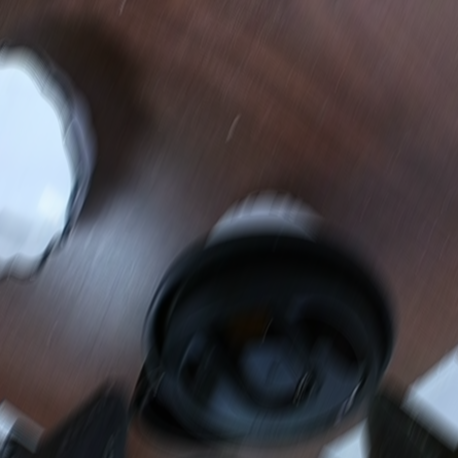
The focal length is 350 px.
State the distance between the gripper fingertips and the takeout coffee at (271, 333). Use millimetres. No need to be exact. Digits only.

24

